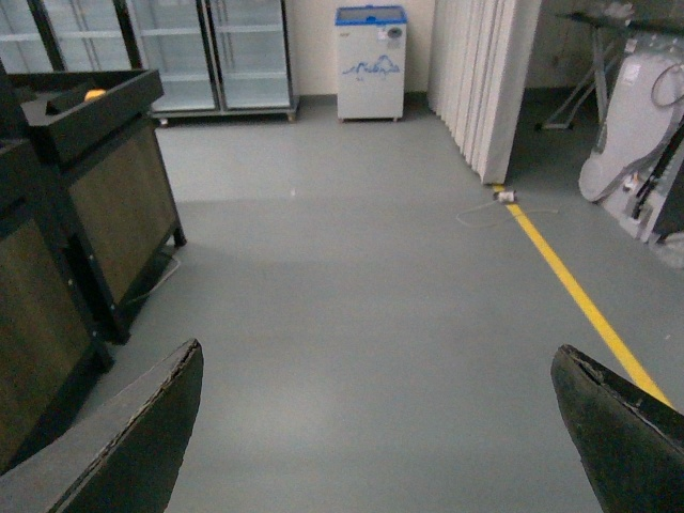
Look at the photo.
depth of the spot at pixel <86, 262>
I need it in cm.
114.4 cm.
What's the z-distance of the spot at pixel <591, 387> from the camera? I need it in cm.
8.5 cm.
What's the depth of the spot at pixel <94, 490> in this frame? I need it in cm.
6.3 cm.
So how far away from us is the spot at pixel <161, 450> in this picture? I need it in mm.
80 mm.
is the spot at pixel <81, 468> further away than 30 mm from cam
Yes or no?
Yes.
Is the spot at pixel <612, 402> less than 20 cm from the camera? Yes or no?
Yes.
